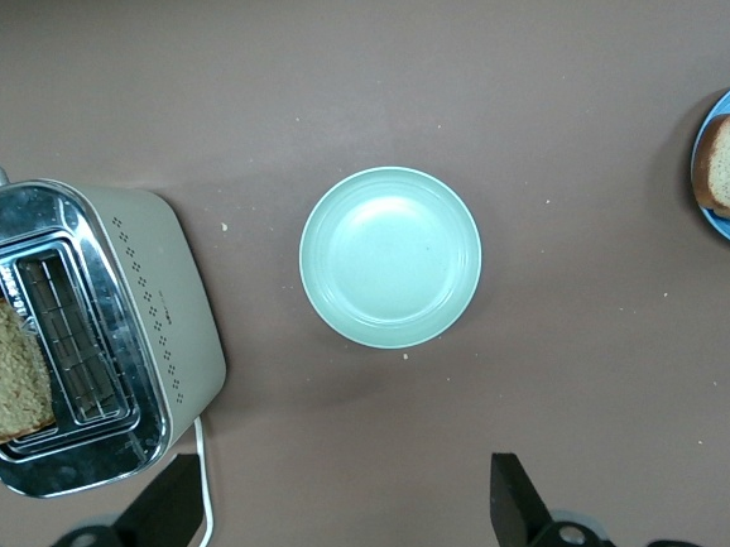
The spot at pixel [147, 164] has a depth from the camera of 0.549 m.
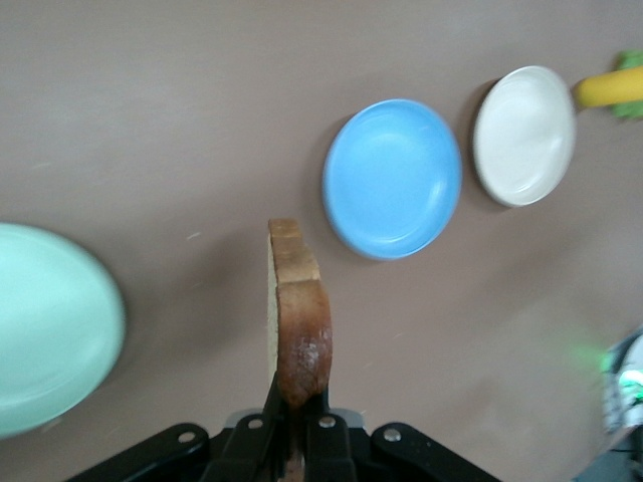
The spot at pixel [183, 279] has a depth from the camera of 0.440 m.
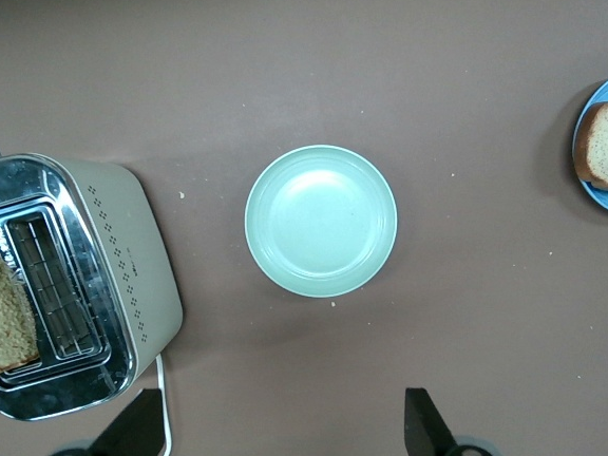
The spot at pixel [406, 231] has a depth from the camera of 0.560 m.
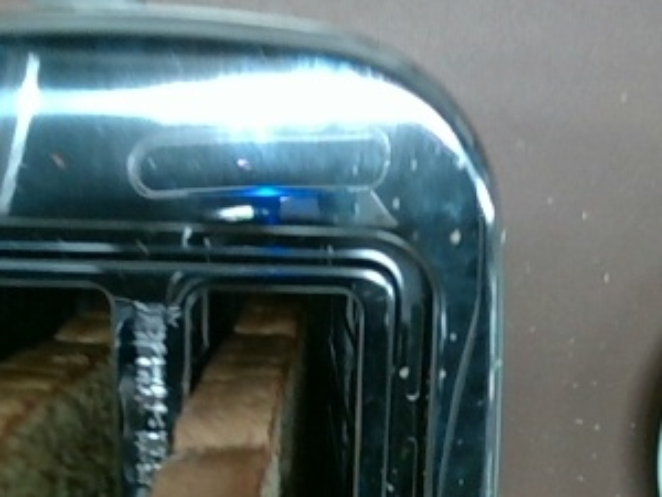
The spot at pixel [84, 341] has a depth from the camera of 0.223 m.
